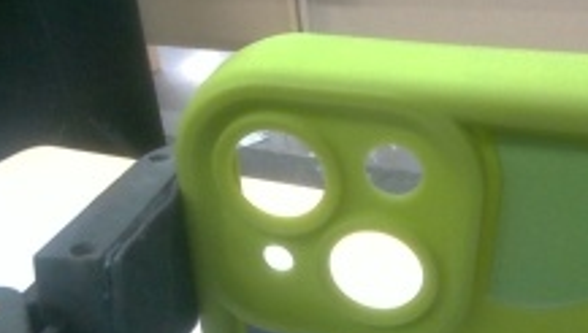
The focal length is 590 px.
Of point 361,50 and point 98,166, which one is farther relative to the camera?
point 98,166

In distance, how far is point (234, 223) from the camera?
0.282ft

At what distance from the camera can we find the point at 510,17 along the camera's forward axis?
1.46 m

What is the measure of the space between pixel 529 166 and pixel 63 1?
1.56 metres

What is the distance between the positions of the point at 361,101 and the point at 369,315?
3.1 cm

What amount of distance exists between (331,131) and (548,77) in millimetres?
28

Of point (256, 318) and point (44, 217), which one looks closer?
point (256, 318)

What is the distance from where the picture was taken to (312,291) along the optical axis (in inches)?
3.34

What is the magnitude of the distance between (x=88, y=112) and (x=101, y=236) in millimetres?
1622

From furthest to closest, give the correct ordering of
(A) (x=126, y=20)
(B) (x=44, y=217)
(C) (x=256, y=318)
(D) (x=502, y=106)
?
(A) (x=126, y=20) > (B) (x=44, y=217) > (C) (x=256, y=318) > (D) (x=502, y=106)

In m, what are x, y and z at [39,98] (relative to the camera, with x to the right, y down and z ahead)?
(-0.638, -0.176, 1.601)

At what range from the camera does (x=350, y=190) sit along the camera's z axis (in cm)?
7.8

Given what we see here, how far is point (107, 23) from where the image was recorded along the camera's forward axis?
1458 millimetres

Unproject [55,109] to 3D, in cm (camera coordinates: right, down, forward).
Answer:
(-60.1, -14.9, 160.8)

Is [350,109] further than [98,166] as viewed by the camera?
No

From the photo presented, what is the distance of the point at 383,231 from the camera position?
7.8 centimetres

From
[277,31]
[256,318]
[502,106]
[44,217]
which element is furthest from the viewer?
[277,31]

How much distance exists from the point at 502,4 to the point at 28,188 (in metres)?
1.26

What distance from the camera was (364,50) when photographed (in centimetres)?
7.7

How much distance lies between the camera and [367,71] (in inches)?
2.82

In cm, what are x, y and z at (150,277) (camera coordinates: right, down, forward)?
(-1.8, 1.4, 7.9)

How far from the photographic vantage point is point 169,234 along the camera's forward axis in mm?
84

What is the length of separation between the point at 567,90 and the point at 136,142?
1.60 metres
